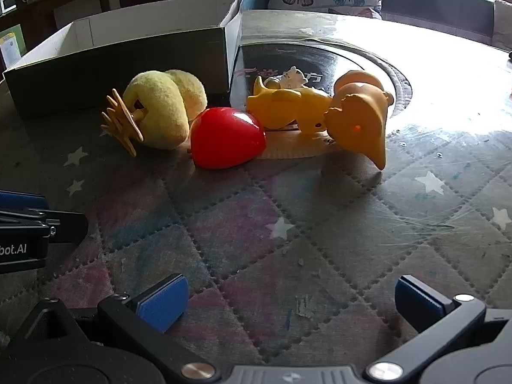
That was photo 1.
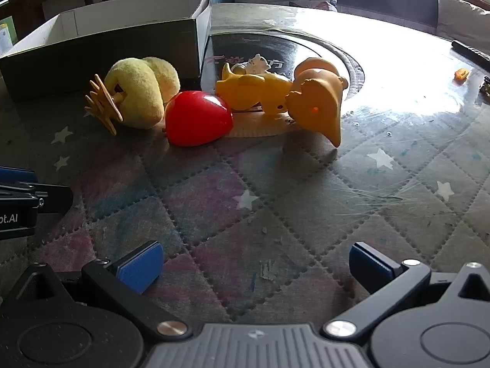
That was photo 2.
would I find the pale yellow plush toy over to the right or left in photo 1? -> left
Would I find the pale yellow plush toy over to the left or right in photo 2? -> left
